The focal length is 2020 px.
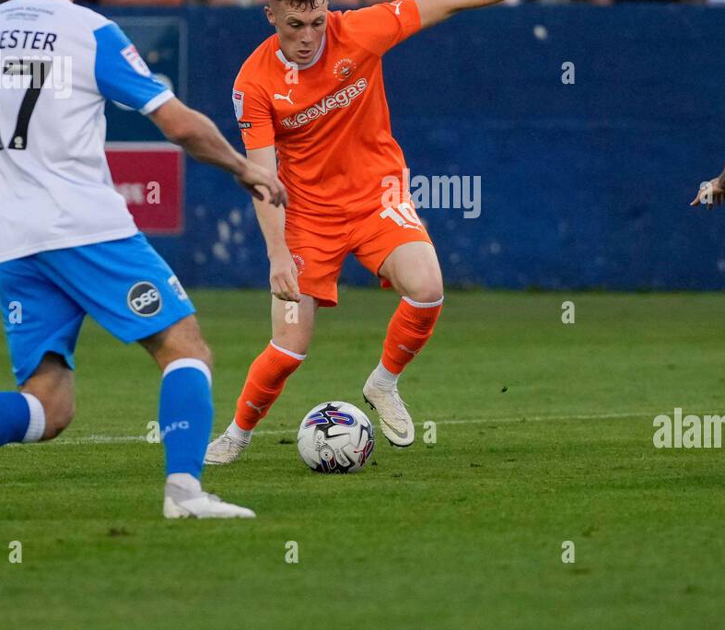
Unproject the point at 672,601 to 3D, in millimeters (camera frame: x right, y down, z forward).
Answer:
(918, 848, 5986)

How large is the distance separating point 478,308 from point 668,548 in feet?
31.8

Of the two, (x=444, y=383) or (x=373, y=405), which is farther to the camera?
(x=444, y=383)

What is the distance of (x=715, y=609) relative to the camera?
5877 millimetres

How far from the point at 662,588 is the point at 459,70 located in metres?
11.7

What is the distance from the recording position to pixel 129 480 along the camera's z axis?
8.45m

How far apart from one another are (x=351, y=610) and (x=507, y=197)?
460 inches

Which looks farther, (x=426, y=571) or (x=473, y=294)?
(x=473, y=294)

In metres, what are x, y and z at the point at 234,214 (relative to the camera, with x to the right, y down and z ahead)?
(-1.12, -0.88, 17.70)

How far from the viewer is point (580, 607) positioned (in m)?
5.93

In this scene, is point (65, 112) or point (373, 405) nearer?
point (65, 112)

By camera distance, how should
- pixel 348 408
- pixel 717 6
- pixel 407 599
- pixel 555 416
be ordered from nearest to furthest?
pixel 407 599
pixel 348 408
pixel 555 416
pixel 717 6

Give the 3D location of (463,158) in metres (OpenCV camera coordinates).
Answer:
(0.88, -1.35, 17.43)

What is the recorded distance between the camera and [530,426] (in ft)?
33.8

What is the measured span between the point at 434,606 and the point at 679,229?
463 inches

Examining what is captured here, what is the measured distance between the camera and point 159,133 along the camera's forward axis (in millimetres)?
17397

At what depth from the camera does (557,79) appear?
17.4 m

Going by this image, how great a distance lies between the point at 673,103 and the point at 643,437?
25.9ft

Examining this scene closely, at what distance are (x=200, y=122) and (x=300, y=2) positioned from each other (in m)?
1.85

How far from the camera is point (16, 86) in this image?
6.91m

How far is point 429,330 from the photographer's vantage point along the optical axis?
924 centimetres

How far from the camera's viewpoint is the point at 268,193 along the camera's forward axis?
22.6 feet

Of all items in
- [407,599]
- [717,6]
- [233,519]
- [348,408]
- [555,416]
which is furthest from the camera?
[717,6]
